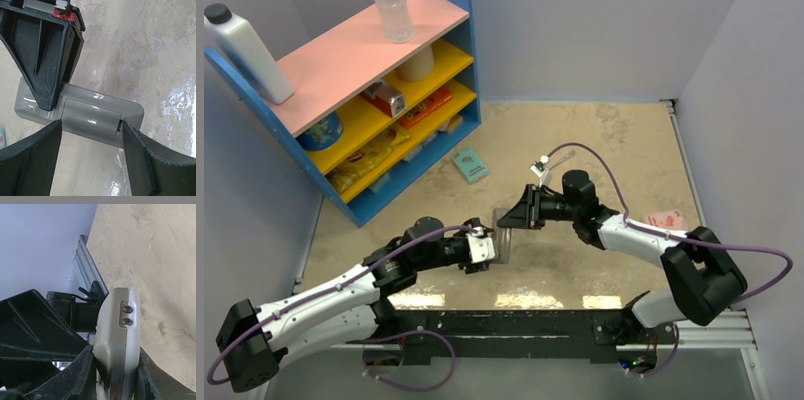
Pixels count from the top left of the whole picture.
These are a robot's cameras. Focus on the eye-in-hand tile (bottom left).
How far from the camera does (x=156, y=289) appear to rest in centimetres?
36.9

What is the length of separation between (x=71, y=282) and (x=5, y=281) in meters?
0.20

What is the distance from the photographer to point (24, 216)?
64.2 cm

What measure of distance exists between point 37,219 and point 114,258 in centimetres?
26.5

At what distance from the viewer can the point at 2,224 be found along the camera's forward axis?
643 mm

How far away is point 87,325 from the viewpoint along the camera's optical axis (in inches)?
19.43

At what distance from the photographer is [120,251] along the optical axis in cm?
49.5

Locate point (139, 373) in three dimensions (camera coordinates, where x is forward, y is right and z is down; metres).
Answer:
(0.099, 0.017, 0.030)

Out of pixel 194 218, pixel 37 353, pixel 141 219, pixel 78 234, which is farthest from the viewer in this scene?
pixel 78 234

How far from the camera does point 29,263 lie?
0.74 meters

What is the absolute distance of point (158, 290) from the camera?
36.4cm

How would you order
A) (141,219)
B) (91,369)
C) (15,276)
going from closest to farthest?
1. (91,369)
2. (141,219)
3. (15,276)

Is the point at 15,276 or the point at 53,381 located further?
the point at 15,276

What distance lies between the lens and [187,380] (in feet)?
0.96

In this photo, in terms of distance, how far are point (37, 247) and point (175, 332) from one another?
0.51 m

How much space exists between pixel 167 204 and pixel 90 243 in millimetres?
316

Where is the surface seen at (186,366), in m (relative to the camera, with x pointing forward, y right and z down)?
(0.295, 0.112, 0.081)

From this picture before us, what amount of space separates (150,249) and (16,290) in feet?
1.72

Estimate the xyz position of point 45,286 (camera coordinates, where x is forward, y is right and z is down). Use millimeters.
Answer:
(805, -169, -47)

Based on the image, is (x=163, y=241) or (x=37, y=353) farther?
(x=163, y=241)

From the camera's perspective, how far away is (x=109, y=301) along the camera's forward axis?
0.414ft

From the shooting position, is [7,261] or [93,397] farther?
[7,261]

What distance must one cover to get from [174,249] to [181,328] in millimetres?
111
